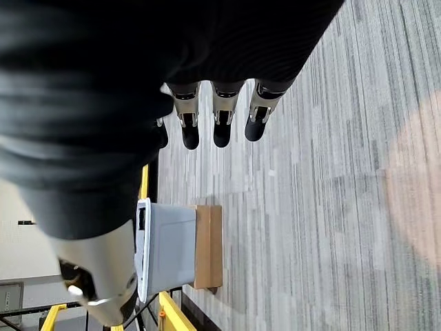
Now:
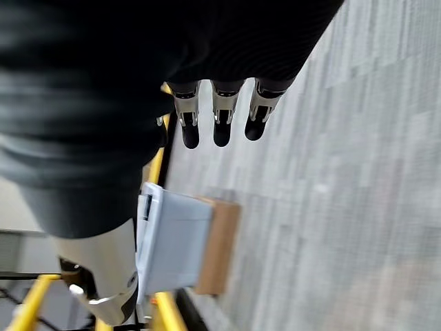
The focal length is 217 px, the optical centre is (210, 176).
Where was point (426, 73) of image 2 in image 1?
[313, 79]
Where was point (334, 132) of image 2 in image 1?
[271, 131]
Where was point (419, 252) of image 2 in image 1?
[335, 196]
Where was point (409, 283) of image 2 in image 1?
[335, 220]
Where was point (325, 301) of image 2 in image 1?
[291, 256]
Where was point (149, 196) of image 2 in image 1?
[141, 209]
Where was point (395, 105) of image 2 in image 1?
[301, 104]
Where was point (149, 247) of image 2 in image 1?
[148, 251]
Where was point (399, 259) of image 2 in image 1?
[326, 206]
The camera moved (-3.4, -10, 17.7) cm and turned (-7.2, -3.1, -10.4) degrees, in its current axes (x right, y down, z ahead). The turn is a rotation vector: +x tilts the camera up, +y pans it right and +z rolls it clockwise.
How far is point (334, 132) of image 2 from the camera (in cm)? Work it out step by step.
Match in image 1: (271, 131)
Lens distortion: small
Corrected for the turn = (271, 131) rotated by (7.2, 3.1, 10.4) degrees = (296, 114)
Parallax in x = 296 - 334 = -38 px
Pixels from centre = 296 - 210 = 86 px
Depth = (focal length · move right - pixels from centre · move ahead) / parallax = (217 · (-3.4) - 86 · 17.7) / (-38) = (-737.8 - 1522.2) / (-38) = -2260 / (-38) = 59.5 cm
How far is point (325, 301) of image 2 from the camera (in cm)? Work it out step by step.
Match in image 1: (291, 256)
Lens distortion: small
Corrected for the turn = (291, 256) rotated by (7.2, 3.1, 10.4) degrees = (288, 241)
Parallax in y = 241 - 301 = -60 px
Pixels from centre = 241 - 176 = 65 px
Depth = (focal length · move down - pixels from centre · move ahead) / parallax = (217 · (-10) - 65 · 17.7) / (-60) = (-2170 - 1150.5) / (-60) = -3320.5 / (-60) = 55.3 cm
